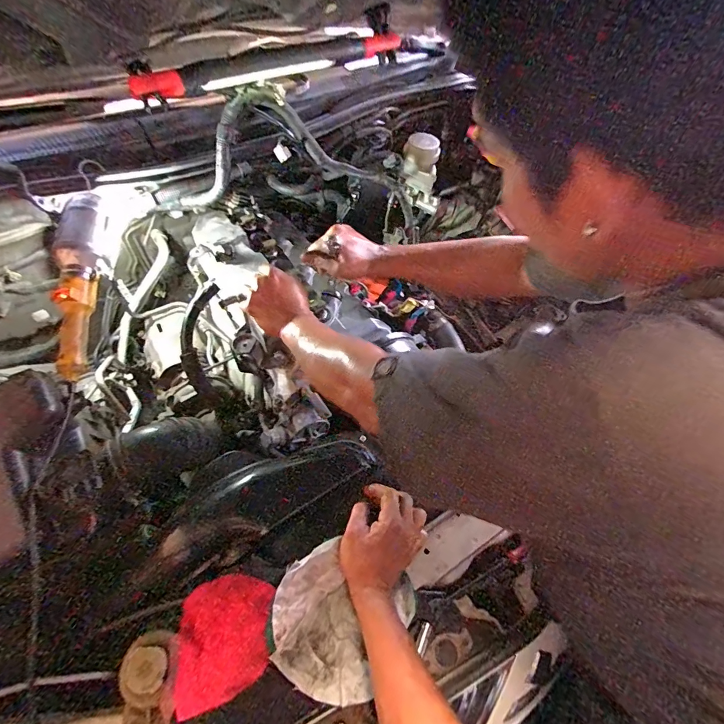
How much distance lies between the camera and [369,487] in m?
0.534

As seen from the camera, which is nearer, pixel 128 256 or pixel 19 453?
pixel 19 453

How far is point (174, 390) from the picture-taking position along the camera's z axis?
73.9cm

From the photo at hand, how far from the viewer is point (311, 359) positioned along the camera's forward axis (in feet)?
1.547

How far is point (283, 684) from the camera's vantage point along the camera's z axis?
0.461 meters

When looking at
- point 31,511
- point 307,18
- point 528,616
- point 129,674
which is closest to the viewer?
point 129,674

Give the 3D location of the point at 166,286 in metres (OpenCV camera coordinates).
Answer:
(-0.511, -0.196, 1.031)

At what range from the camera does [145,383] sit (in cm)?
118.9

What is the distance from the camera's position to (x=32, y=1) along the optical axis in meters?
0.432

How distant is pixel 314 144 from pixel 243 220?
0.232m

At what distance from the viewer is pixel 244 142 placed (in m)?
0.740

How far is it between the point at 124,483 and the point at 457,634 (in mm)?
481

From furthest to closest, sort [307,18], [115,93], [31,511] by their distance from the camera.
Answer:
[115,93] → [307,18] → [31,511]

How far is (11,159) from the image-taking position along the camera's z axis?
2.150 feet

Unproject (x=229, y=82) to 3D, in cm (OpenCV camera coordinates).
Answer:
(-21.2, -44.9, 63.4)

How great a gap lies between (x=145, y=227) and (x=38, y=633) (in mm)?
744

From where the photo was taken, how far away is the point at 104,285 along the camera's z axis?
883 millimetres

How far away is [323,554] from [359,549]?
4.9 centimetres

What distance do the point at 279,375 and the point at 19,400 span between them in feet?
1.148

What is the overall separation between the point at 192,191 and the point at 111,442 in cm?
48.0

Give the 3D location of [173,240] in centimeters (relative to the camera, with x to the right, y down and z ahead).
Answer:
(-46.5, -29.9, 97.6)

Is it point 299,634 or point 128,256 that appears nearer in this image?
point 299,634

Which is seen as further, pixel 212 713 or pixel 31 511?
pixel 31 511
